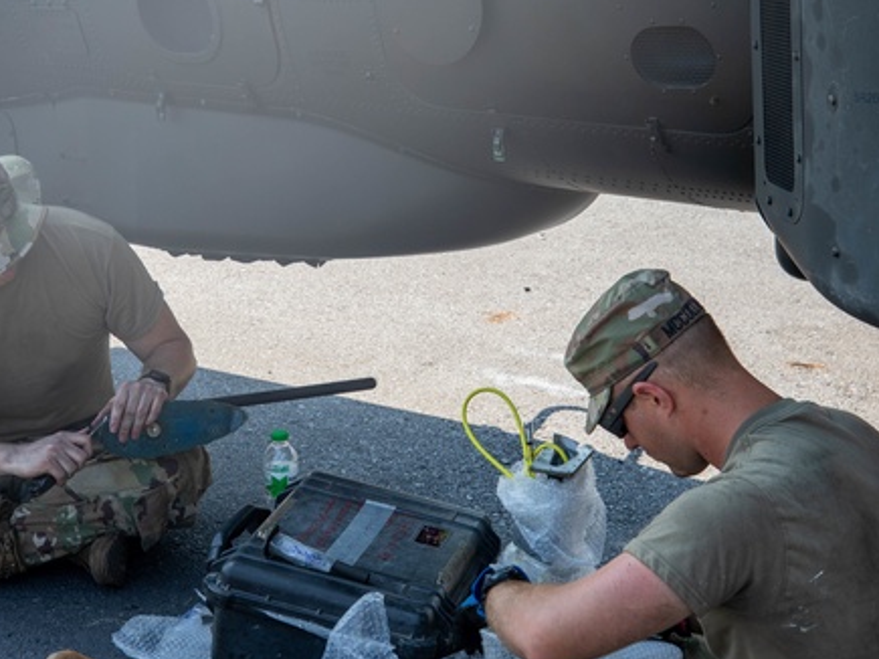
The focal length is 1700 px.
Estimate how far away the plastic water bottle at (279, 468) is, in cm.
483.2
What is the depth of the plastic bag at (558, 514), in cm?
359.2
